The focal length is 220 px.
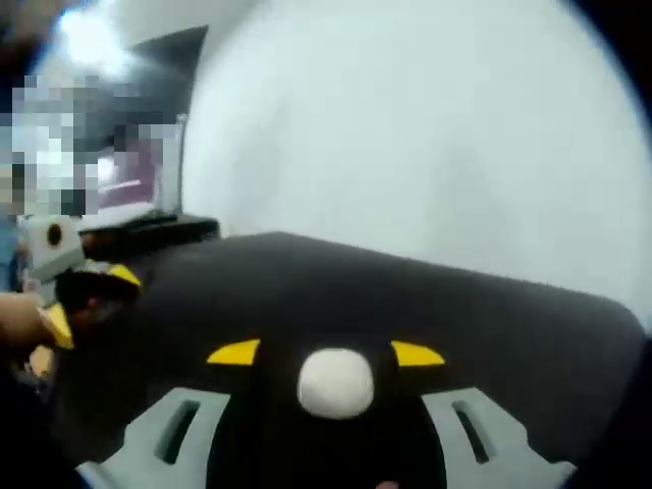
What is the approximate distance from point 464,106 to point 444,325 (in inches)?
18.12

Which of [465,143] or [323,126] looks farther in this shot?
[323,126]

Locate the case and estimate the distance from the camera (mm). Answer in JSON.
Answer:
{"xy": [334, 381], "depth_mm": 125}

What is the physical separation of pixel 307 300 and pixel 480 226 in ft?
1.287

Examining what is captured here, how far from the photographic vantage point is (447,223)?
0.434 metres

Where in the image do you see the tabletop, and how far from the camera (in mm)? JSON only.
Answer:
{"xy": [408, 294], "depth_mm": 301}

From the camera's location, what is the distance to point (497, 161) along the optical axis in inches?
12.70

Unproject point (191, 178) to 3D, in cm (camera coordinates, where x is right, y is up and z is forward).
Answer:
(-113.2, 56.2, 148.0)

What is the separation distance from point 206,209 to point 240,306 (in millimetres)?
1317

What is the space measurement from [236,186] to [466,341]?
1.085 m

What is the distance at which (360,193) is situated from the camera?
0.573m

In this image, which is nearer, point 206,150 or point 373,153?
point 373,153

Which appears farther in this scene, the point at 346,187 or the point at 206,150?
the point at 206,150

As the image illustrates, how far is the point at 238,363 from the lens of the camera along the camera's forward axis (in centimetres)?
7.7

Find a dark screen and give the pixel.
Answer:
(143, 143)

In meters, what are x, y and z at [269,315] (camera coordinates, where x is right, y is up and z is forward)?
(-0.068, -0.083, 0.243)

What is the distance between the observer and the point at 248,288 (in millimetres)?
311

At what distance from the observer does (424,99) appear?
0.393 metres

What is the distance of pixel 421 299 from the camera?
0.940ft

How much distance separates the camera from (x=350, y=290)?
1.050ft
